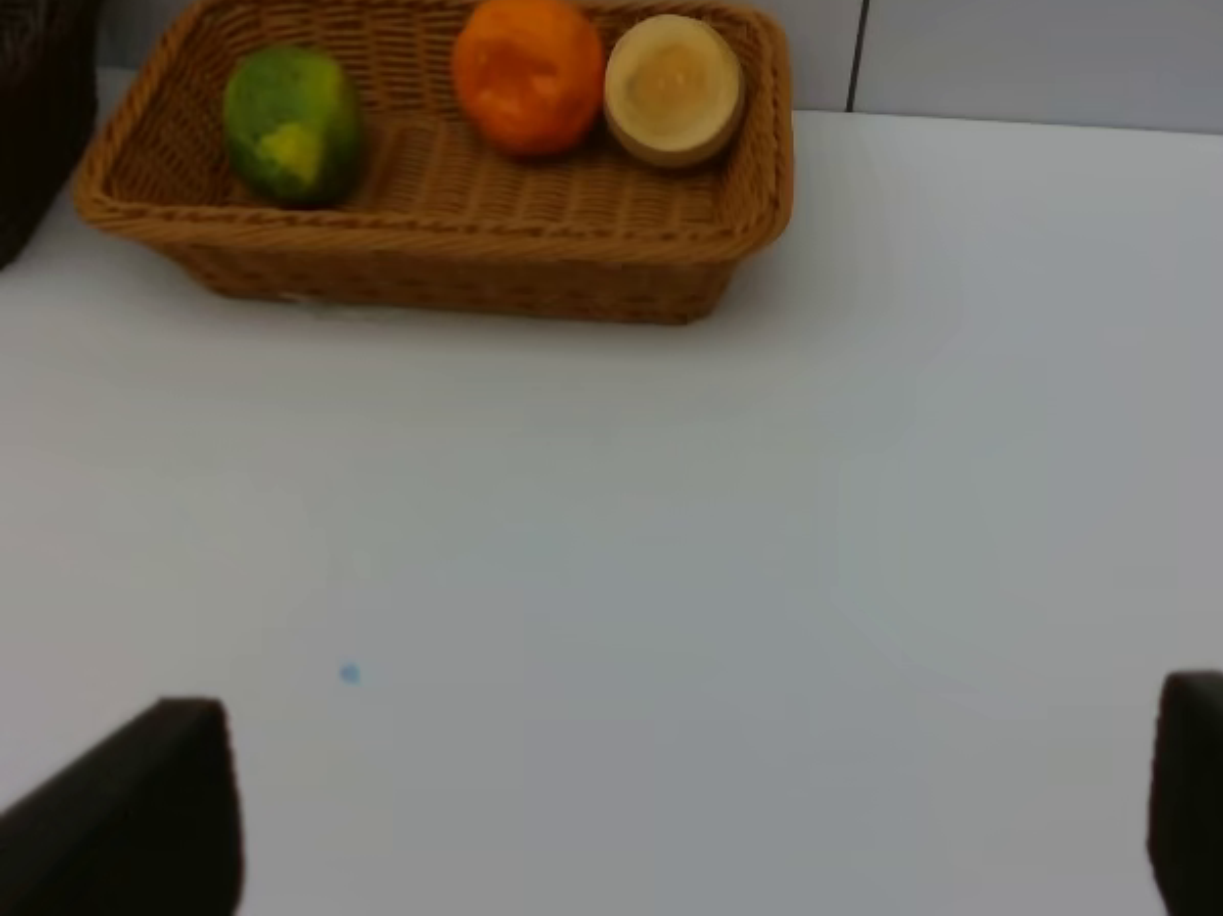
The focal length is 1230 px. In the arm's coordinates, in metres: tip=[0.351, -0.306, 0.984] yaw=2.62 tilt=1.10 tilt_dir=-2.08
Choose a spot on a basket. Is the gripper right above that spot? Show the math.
Basket: pixel (440, 252)
Where the gripper would land: below the image
Gap right in the image: about -0.092 m
Gap up in the image: about 0.316 m
Image right, in the arm's axes = (cos(yaw), sin(yaw)) = (cos(2.62), sin(2.62)) = (-0.867, 0.498)
Image up, in the arm's axes = (-sin(yaw), cos(yaw)) = (-0.498, -0.867)
Move = gap right * image right + gap up * image up = -0.092 * (-0.867, 0.498) + 0.316 * (-0.498, -0.867) = (-0.078, -0.320) m
Target = tip + move = (0.351, -0.306) + (-0.078, -0.320) = (0.273, -0.626) m
Length of the move = sqrt((-0.078)^2 + (-0.320)^2) = 0.329 m
Lined up (within 0.02 m)? 0.329 >= 0.02, so no
